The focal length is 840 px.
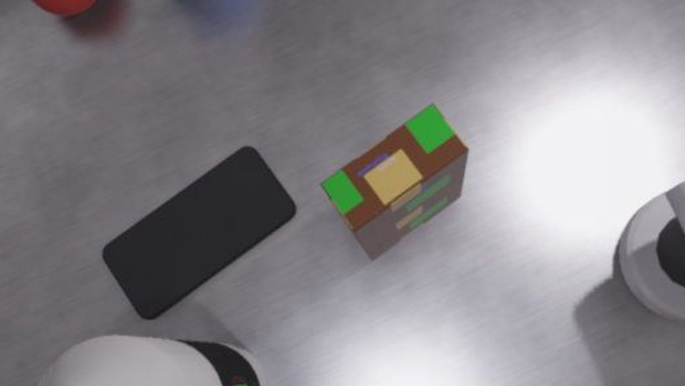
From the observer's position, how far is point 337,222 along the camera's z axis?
2.296 feet

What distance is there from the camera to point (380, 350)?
26.64 inches

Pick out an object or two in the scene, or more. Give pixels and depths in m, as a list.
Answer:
- box [400,181]: 0.533 m
- phone [198,233]: 0.702 m

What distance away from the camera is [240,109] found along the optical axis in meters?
0.73

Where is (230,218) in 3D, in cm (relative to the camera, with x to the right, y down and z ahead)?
(-9.2, 2.1, 70.2)

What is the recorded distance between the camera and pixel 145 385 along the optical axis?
1.428 feet

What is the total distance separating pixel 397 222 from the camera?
0.60 meters

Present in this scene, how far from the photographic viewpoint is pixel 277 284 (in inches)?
27.37

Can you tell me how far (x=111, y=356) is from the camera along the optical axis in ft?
1.45

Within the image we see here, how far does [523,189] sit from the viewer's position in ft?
2.26
